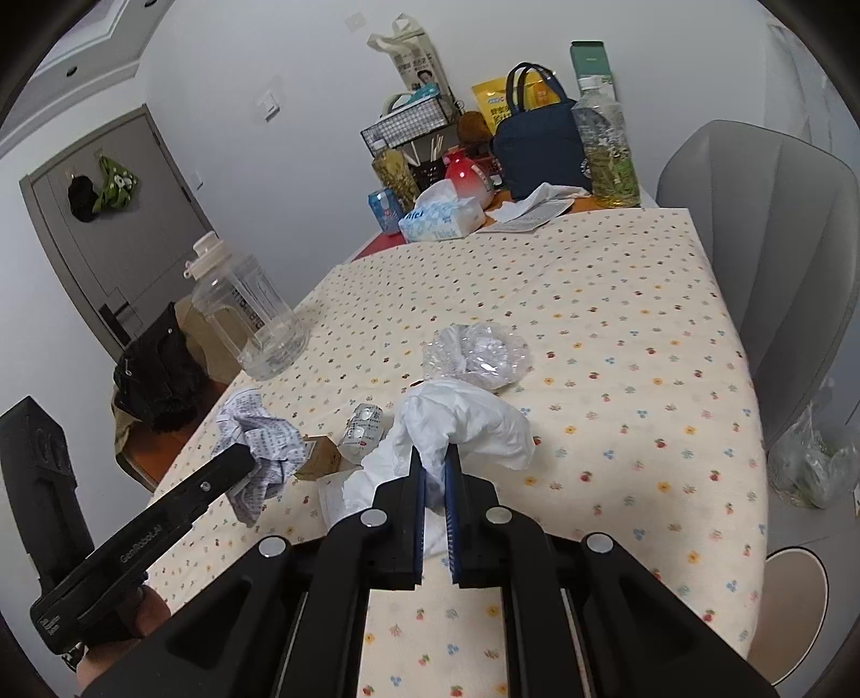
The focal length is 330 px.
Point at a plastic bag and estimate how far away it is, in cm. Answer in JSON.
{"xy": [488, 357], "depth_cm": 26.8}
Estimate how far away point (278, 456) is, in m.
0.171
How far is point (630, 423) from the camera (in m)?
0.197
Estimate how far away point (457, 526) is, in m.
0.078
